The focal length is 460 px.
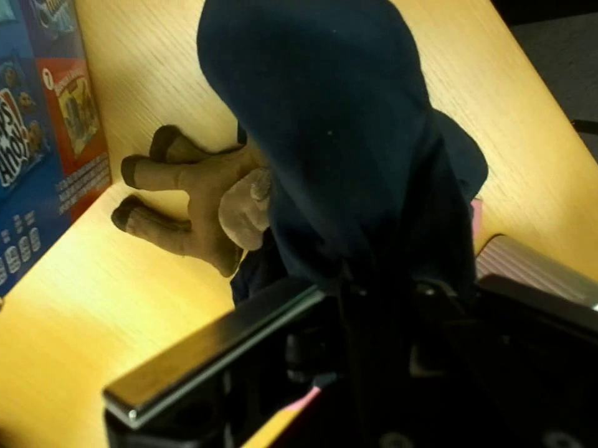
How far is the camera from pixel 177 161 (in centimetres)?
41.5

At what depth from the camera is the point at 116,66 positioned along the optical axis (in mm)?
394

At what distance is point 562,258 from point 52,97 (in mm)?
499

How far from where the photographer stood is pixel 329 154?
154 mm

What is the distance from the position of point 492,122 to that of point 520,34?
891mm

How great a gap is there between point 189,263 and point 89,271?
0.099 meters

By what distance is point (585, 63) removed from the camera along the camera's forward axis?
1193 mm

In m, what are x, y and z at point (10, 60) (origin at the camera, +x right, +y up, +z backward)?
(-0.163, 0.092, -0.255)

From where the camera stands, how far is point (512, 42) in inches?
16.37

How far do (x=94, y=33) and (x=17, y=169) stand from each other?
0.190m

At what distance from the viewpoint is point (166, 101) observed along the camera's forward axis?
1.332 feet

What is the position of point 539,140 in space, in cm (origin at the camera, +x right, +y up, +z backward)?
(23.3, 8.1, -44.9)

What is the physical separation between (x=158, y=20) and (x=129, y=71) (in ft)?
0.166

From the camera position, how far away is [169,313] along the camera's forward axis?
47.2 cm

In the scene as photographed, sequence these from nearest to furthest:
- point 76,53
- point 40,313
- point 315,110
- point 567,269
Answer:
point 315,110
point 76,53
point 567,269
point 40,313

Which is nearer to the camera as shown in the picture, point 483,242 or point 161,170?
point 161,170

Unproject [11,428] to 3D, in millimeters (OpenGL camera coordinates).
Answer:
(-317, -226, -499)

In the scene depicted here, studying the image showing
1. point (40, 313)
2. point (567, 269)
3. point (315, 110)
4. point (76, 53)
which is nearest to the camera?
point (315, 110)

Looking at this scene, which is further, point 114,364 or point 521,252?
point 114,364

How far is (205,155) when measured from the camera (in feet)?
1.384

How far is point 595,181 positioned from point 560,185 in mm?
36

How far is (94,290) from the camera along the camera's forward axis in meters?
0.457

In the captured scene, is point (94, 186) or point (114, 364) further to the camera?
point (114, 364)
